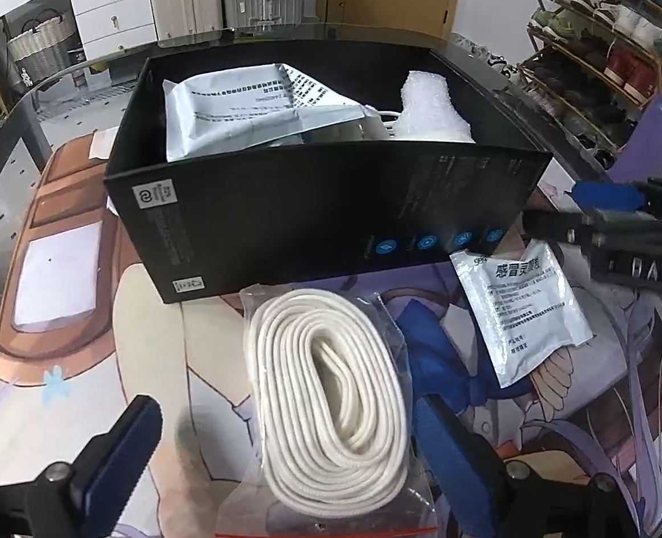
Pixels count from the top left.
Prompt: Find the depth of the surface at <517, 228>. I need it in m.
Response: 0.203

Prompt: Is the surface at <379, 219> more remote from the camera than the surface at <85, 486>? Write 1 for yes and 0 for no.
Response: 1

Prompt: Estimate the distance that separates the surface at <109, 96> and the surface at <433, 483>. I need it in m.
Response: 1.648

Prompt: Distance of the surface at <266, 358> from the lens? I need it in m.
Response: 0.114

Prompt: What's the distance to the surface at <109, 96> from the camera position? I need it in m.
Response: 1.146

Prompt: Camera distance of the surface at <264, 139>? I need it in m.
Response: 0.121

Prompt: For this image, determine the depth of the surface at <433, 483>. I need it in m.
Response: 0.112

